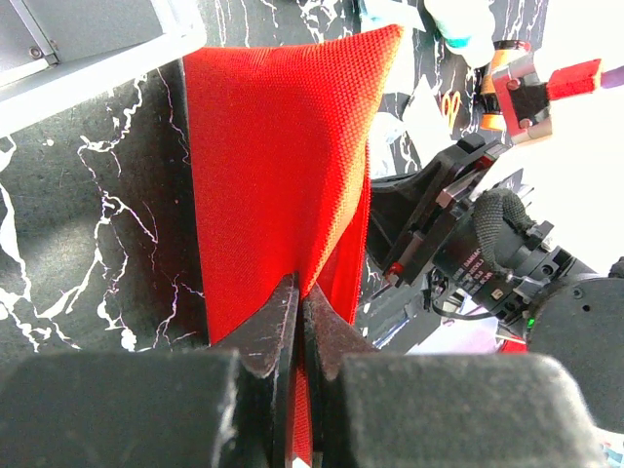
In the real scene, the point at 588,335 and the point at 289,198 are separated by 12.4 cm, point to point.
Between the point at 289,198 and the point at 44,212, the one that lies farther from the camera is the point at 44,212.
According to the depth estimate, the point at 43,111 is 7.4 cm from the camera.
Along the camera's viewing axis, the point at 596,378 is 14.1 cm out.
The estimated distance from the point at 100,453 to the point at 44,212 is 18.8 cm.
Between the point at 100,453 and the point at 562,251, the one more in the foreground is the point at 100,453.
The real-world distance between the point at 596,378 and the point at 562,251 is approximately 9.4 cm.
